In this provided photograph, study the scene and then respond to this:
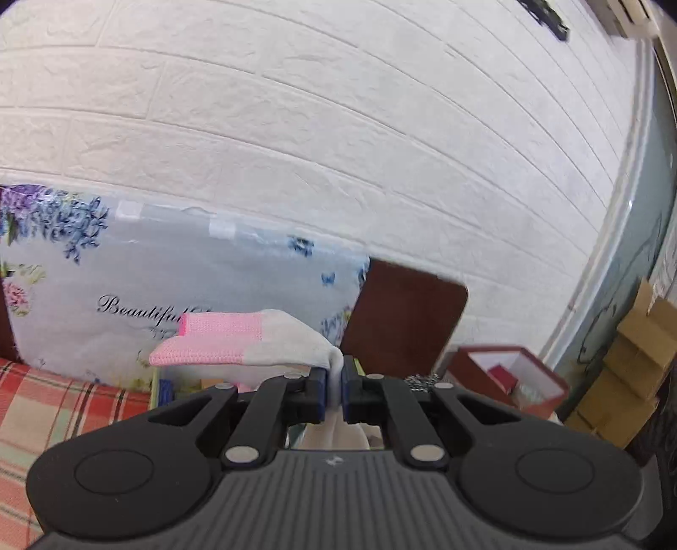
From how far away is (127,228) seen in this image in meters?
0.274

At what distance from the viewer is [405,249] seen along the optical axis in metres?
0.432

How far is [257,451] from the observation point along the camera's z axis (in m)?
0.061

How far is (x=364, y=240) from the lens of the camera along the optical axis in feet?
1.323

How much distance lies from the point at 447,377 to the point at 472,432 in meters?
0.551

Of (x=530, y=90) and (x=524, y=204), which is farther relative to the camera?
(x=524, y=204)

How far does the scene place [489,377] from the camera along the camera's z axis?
479mm

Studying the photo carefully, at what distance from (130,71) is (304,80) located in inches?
7.59

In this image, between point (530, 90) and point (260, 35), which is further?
point (530, 90)

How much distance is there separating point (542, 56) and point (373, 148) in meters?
0.394

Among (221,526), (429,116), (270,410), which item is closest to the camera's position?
(221,526)

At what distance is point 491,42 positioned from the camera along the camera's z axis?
31.5 cm

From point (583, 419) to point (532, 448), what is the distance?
5.279 ft

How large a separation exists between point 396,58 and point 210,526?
421 mm

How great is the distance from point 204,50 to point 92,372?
1.390 ft

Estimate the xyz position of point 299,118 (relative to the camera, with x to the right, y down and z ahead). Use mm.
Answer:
(-38, -182, 307)

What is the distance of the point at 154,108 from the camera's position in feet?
0.815

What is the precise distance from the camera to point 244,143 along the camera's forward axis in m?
0.301

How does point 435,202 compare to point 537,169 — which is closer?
point 435,202

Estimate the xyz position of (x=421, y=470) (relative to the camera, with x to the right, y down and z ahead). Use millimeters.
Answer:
(19, 39, 57)

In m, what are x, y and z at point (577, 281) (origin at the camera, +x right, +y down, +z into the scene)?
(0.669, -0.014, 0.674)

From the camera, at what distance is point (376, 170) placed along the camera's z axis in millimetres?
364

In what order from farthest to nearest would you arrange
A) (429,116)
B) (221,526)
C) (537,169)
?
1. (537,169)
2. (429,116)
3. (221,526)
